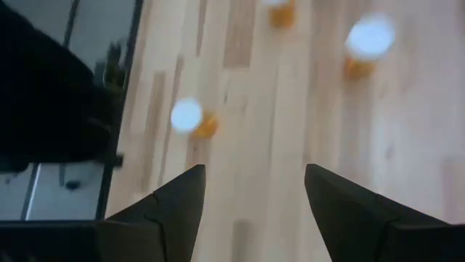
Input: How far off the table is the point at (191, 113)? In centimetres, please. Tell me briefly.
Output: Relative to the table, the height of the point at (191, 113) is 7.1 cm.
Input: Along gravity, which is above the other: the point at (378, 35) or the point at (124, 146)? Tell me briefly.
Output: Of the point at (378, 35) and the point at (124, 146), the point at (378, 35) is higher.
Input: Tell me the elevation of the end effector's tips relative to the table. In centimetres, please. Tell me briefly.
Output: The fingertips are 22.2 cm off the table.
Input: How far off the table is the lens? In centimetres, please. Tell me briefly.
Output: The lens's height over the table is 33.1 cm.
